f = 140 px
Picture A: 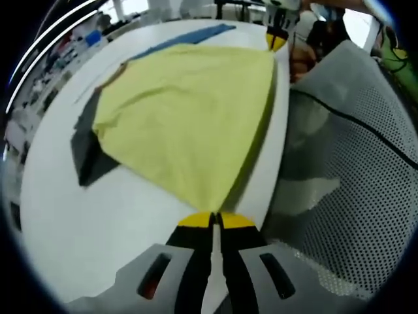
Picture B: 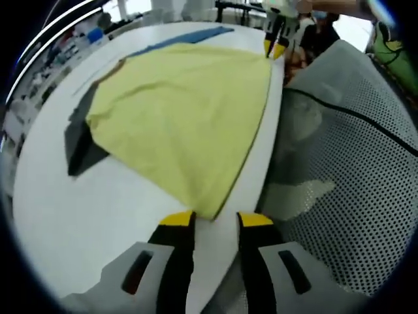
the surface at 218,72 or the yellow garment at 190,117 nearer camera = the yellow garment at 190,117
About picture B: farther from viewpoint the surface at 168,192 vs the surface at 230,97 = the surface at 230,97
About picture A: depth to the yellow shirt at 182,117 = 7 inches
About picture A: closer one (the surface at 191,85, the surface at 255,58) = the surface at 191,85
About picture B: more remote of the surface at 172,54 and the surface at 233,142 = the surface at 172,54
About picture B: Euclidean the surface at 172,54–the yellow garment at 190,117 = 9 inches
